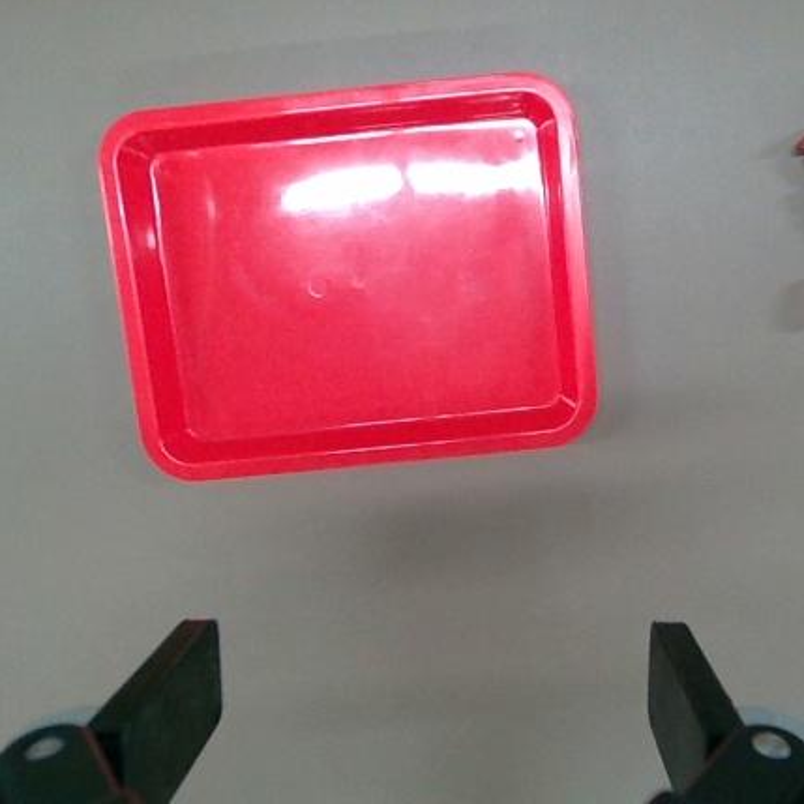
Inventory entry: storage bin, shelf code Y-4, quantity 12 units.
Would the red tray at column 355, row 280 make it through a 30 in-wide passage? Yes or no? Answer: yes
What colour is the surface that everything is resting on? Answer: The surface is grey.
Need depth of the red tray at column 355, row 280 from the camera. Measure in inches. Answer: 21.2
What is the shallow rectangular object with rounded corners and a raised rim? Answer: A plastic tray
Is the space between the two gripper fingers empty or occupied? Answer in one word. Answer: Empty
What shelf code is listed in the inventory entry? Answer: Shelf code Y-4
